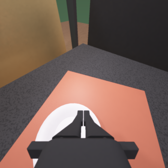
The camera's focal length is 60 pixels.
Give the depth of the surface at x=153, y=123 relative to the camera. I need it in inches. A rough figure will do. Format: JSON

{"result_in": 6}

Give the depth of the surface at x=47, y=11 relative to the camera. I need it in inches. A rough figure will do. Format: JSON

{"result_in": 15}

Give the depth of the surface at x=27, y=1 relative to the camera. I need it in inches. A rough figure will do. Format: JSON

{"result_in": 12}

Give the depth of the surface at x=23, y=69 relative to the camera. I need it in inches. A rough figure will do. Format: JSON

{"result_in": 17}

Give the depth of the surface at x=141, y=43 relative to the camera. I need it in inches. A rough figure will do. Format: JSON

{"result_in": 13}

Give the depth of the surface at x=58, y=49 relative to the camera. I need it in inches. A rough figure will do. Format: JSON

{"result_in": 22}

